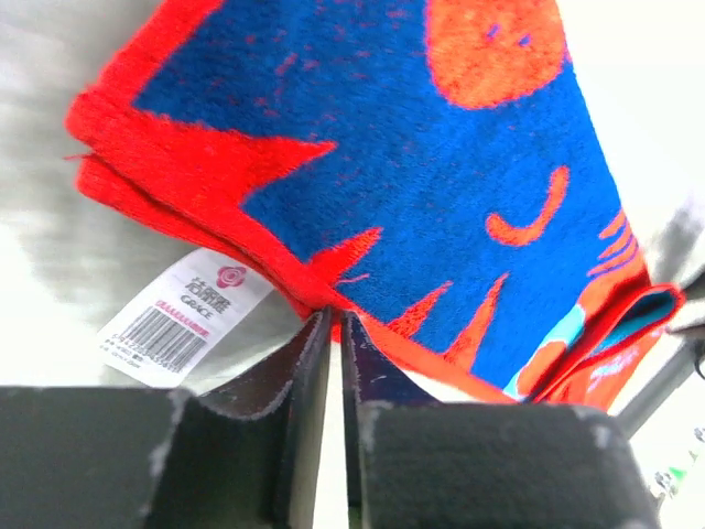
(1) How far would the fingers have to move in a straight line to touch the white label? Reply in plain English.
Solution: The gap is 0.054 metres.
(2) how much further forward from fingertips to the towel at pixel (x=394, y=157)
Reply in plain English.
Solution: 0.038 metres forward.
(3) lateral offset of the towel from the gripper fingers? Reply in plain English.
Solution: It comes to 0.020 metres to the right.
